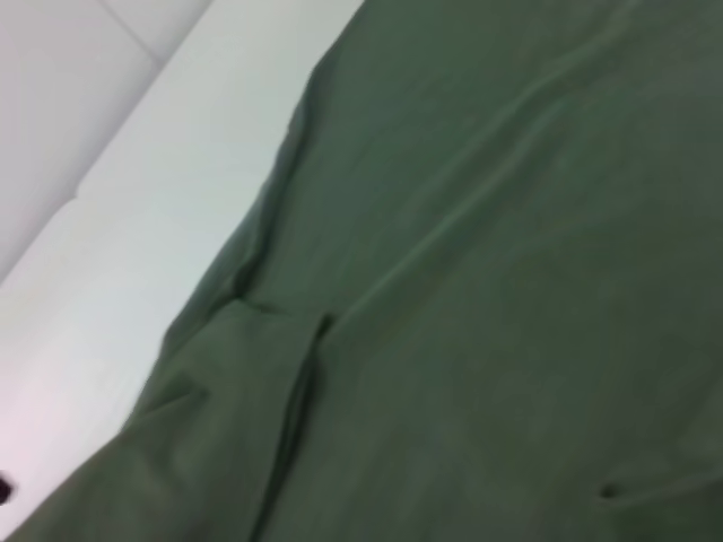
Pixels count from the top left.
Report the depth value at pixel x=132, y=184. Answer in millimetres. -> 697 millimetres
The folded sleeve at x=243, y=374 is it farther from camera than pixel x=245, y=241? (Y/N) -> N
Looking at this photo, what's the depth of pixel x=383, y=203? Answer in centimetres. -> 41.3 centimetres
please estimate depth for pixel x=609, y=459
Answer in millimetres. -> 237 millimetres
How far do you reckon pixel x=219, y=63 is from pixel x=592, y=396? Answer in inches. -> 25.2 inches
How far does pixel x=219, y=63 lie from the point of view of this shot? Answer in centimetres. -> 77.1 centimetres
